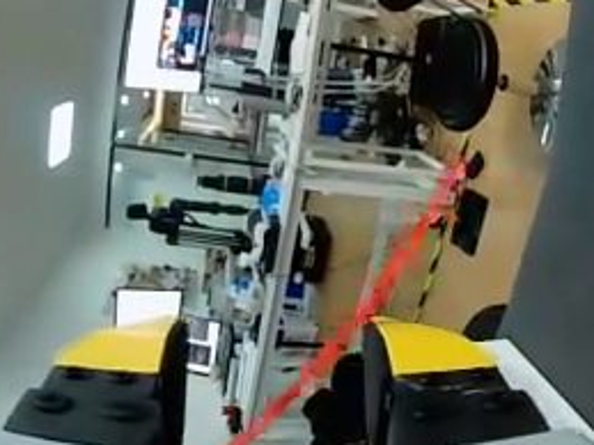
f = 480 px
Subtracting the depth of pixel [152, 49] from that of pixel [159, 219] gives two hundred eleven centimetres.
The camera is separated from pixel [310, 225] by four hundred thirty-nine centimetres.
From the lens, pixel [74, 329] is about three hundred ninety-nine centimetres away.
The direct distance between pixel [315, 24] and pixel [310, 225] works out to two hundred eighty-five centimetres.
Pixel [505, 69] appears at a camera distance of one hundred sixty-seven centimetres.
